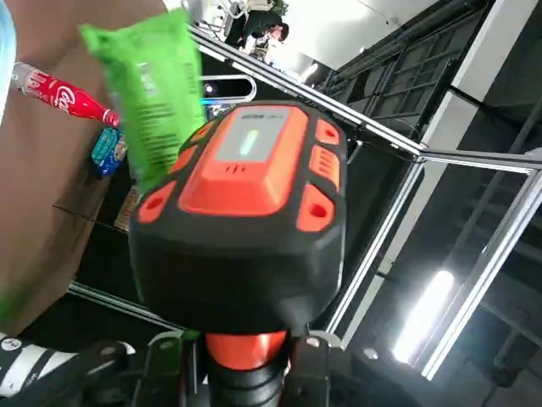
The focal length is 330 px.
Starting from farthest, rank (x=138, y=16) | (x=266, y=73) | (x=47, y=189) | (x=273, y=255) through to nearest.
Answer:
1. (x=266, y=73)
2. (x=138, y=16)
3. (x=47, y=189)
4. (x=273, y=255)

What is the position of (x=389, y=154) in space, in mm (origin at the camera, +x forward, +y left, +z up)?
(1371, -488, 223)

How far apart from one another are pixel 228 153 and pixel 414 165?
1.406 metres

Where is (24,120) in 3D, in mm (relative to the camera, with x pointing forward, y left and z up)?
(658, 502, 177)

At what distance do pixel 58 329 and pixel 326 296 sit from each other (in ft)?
4.834

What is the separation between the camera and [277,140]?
111 mm

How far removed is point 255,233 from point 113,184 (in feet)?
4.521

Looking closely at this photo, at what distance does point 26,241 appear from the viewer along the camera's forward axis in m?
0.865

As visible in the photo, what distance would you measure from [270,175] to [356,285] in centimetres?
148.6

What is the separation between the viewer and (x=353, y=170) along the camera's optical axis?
1378 mm

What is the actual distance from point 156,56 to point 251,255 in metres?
0.132

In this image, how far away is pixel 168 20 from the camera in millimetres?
171

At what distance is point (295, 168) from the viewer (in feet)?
0.342

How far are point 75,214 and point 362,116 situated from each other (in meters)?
1.114

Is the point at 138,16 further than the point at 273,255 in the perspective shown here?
Yes

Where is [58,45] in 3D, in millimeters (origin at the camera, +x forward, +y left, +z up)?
(658, 433, 329)

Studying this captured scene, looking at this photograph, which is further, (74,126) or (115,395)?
(74,126)

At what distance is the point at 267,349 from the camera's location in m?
0.110

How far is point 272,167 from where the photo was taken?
9.7 cm

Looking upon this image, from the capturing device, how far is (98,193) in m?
1.251

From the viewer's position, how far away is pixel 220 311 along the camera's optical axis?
0.277ft

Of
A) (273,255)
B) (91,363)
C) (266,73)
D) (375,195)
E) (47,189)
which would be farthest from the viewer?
(375,195)

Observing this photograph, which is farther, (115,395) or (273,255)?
(115,395)
